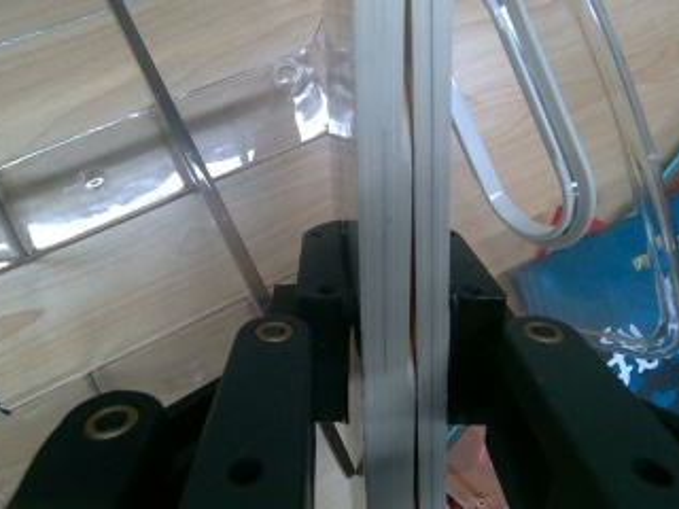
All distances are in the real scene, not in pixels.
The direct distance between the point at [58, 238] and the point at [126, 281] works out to 34 millimeters.
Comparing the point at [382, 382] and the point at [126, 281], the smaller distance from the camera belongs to the point at [382, 382].
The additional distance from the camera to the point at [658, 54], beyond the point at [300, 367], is 212 millimeters.
